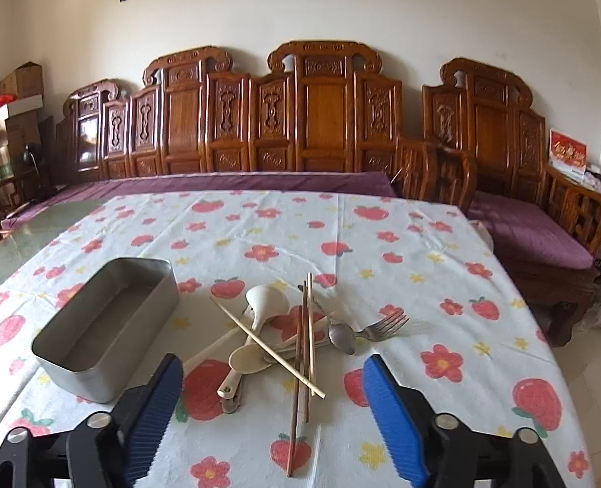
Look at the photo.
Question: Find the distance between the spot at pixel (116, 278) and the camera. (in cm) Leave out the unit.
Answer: 40.6

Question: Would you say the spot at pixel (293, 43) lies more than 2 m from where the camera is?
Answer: no

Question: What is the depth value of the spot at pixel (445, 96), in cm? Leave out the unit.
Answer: 120.7

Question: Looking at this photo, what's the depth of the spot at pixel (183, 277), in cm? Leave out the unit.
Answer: 45.2

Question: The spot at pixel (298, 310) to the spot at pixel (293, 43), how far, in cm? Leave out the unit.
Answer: 133.2

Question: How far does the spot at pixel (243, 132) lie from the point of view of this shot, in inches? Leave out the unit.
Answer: 54.6

